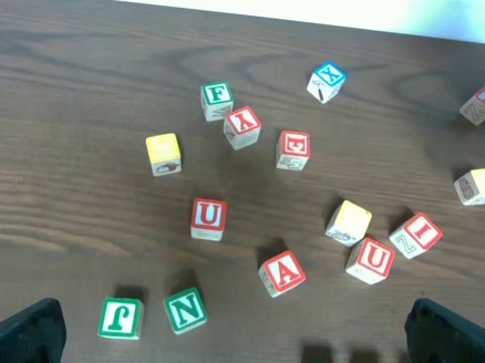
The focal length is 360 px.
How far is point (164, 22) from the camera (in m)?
0.476
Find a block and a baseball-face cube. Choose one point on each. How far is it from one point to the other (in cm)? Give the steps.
Block: at (123, 310), depth ≈ 29.3 cm
Baseball-face cube: at (327, 80), depth ≈ 42.1 cm
Offset across the image ≈ 30.4 cm
Depth offset = 42.1 - 29.3 = 12.8 cm
Distance = sqrt(offset across the image^2 + depth offset^2) = sqrt(30.4^2 + 12.8^2) = 33.0 cm
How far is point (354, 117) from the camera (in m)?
0.439
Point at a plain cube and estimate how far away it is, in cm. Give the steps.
Pixel: (349, 220)
Edge pixels: (340, 241), (358, 206)
Apparent size = sqrt((358 - 340)^2 + (241 - 206)^2) = 39 px
Real size ≈ 4.0 cm
Depth = focal length * real size / apparent size = 360 * 4.0 / 39 = 36.9 cm
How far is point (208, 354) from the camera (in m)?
0.314
